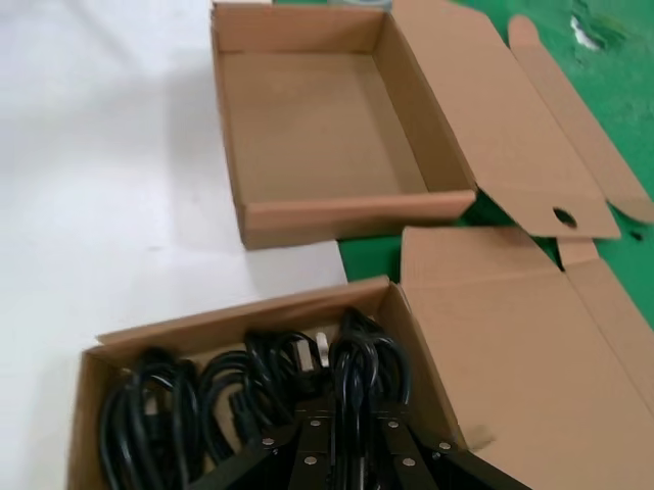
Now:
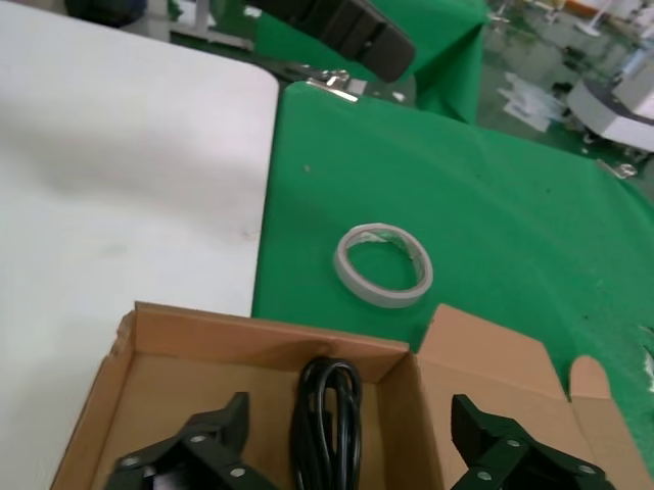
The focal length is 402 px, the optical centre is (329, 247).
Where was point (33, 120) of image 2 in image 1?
out of view
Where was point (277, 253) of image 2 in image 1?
[285, 0]
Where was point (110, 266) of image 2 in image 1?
[181, 23]
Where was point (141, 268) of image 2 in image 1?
[201, 21]
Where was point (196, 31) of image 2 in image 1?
out of view
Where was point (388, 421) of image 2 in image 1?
[384, 65]
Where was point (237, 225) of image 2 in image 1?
out of view
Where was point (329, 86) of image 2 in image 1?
out of view
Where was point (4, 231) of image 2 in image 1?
[106, 16]
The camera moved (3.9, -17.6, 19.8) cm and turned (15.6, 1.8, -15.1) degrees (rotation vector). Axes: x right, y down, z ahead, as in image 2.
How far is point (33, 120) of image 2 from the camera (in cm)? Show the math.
In image 1: out of view, so can't triangulate
Depth by eye ~ 37.5 cm
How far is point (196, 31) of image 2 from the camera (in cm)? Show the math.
In image 1: out of view, so can't triangulate
Depth by eye ~ 201.3 cm
